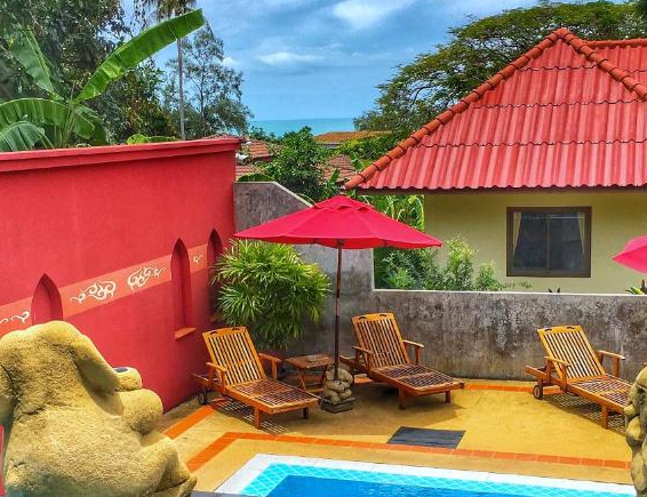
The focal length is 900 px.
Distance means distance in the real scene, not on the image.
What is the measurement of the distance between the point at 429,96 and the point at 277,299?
26.2 m

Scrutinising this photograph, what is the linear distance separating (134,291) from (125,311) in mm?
351

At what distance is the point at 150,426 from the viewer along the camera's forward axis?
471 centimetres

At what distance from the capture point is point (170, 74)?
32.3 meters

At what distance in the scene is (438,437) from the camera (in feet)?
38.6

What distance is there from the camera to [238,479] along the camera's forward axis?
10361 millimetres

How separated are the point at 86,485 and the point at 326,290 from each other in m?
10.2

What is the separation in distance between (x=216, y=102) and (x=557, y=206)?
30144 mm

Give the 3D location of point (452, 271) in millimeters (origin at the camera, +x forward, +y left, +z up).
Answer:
(15503, -2213, -398)

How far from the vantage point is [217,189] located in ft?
48.2

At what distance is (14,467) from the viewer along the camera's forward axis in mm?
4273

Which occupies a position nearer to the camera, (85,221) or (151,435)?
(151,435)

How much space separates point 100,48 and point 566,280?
13.4 metres

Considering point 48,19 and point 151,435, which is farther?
point 48,19

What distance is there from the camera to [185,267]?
13.8 meters

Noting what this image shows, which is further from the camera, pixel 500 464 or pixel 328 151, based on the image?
pixel 328 151

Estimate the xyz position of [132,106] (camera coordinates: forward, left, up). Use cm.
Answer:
(2522, 531, 391)

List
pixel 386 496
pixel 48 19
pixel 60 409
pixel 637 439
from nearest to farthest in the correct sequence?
pixel 637 439 < pixel 60 409 < pixel 386 496 < pixel 48 19

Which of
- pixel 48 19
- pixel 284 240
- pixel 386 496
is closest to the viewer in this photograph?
pixel 386 496

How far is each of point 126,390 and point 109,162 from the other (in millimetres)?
7485

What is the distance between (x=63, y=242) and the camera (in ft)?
36.2

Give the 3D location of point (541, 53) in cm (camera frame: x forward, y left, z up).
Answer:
(1934, -460, 411)

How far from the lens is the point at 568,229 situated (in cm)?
1671
